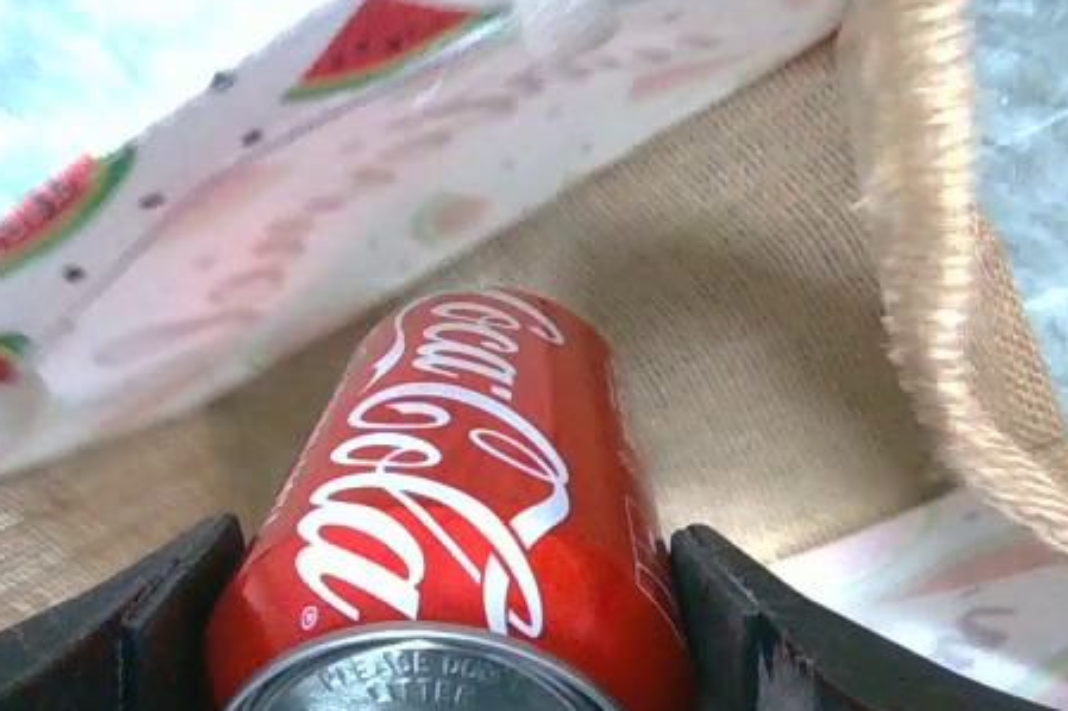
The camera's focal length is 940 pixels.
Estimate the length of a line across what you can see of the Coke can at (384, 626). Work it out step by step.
Actual size ~ 5.8 cm
Opposite edges: (210, 621), (681, 637)
Size in the image = sqrt((681 - 210)**2 + (637 - 621)**2) = 471 px
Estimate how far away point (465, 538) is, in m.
0.108
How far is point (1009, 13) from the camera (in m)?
0.215
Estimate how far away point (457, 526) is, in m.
0.109
